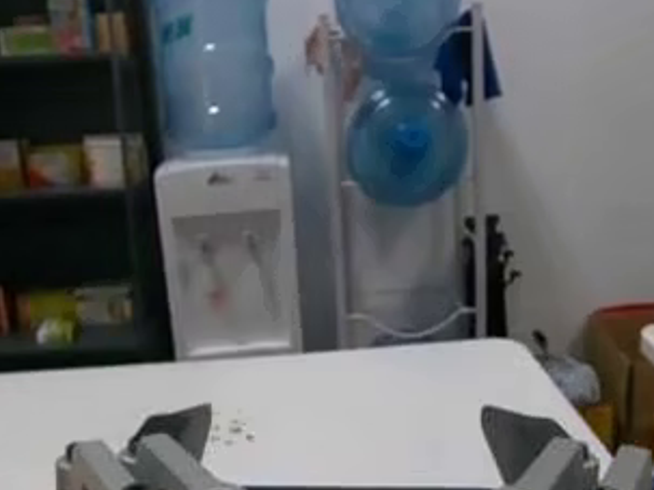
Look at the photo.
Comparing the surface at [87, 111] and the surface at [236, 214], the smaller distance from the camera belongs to the surface at [236, 214].
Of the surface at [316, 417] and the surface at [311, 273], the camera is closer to the surface at [316, 417].
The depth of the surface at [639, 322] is 2.02 m.
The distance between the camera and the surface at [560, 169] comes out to 1.98 m.
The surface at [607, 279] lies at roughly 2.07 m from the camera.
